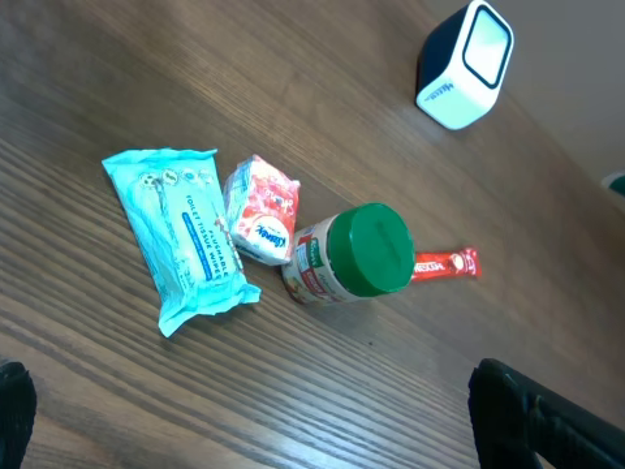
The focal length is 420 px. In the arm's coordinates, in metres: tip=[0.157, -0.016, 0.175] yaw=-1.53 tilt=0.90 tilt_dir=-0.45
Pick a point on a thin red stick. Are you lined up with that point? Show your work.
Thin red stick: at (444, 265)
Where the gripper would land if lowered straight down: (85, 373)
Gap right in the image ~ 0.358 m
Gap up in the image ~ 0.112 m
Image right, in the arm's axes = (cos(yaw), sin(yaw)) = (cos(-1.53), sin(-1.53)) = (0.041, -0.999)
Image up, in the arm's axes = (-sin(yaw), cos(yaw)) = (0.999, 0.041)
Move = gap right * image right + gap up * image up = 0.358 * (0.041, -0.999) + 0.112 * (0.999, 0.041) = (0.127, -0.353) m
Target = tip + move = (0.157, -0.016) + (0.127, -0.353) = (0.284, -0.369) m
Length of the move = sqrt(0.127**2 + (-0.353)**2) = 0.375 m
Lined up (within 0.02 m)? 0.375 >= 0.02, so no
